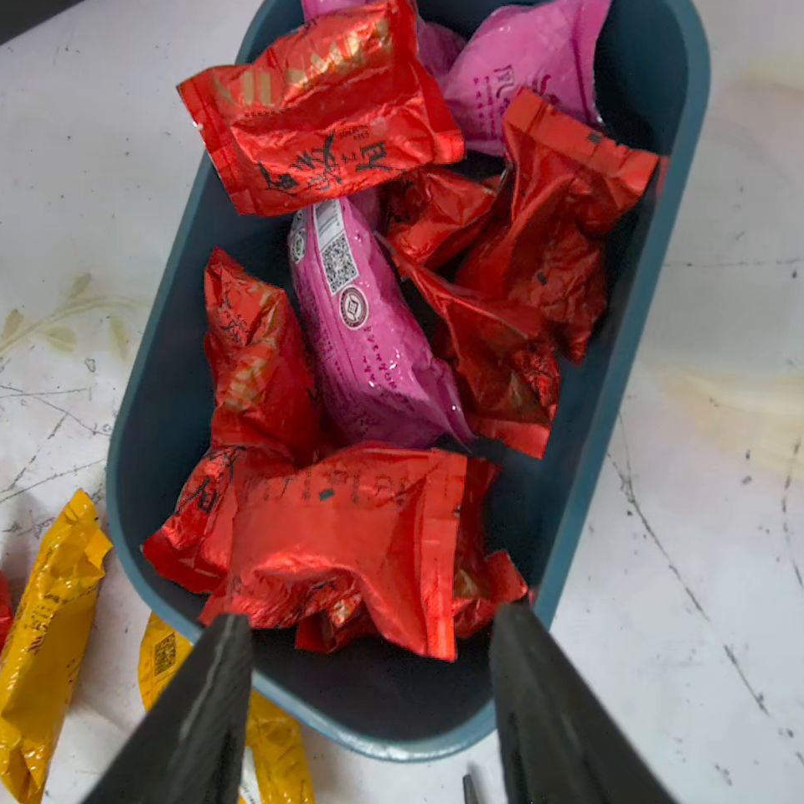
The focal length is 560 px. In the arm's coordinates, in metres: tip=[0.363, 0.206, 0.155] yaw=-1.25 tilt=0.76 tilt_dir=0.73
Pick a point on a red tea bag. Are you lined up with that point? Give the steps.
Red tea bag: at (348, 527)
Spot straight below the gripper: (462, 562)
Gap right in the picture ≈ -0.029 m
Gap up in the picture ≈ 0.011 m
Picture right, in the arm's axes = (cos(yaw), sin(yaw)) = (cos(-1.25), sin(-1.25)) = (0.315, -0.949)
Picture up, in the arm's axes = (-sin(yaw), cos(yaw)) = (0.949, 0.315)
Move = gap right * picture right + gap up * picture up = -0.029 * (0.315, -0.949) + 0.011 * (0.949, 0.315) = (0.001, 0.031) m
Target = tip + move = (0.363, 0.206) + (0.001, 0.031) = (0.364, 0.237) m
Distance to move = sqrt(0.001^2 + 0.031^2) = 0.031 m
Lined up (within 0.02 m)? 0.031 >= 0.02, so no
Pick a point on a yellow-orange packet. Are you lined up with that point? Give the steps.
Yellow-orange packet: at (52, 625)
Spot straight below the gripper: (462, 562)
Gap right in the picture ≈ -0.181 m
Gap up in the picture ≈ -0.038 m
Picture right, in the arm's axes = (cos(yaw), sin(yaw)) = (cos(-1.25), sin(-1.25)) = (0.315, -0.949)
Picture up, in the arm's axes = (-sin(yaw), cos(yaw)) = (0.949, 0.315)
Move = gap right * picture right + gap up * picture up = -0.181 * (0.315, -0.949) + (-0.038) * (0.949, 0.315) = (-0.093, 0.160) m
Target = tip + move = (0.363, 0.206) + (-0.093, 0.160) = (0.270, 0.366) m
Distance to move = sqrt((-0.093)^2 + 0.160^2) = 0.185 m
Lined up (within 0.02 m)? 0.185 >= 0.02, so no
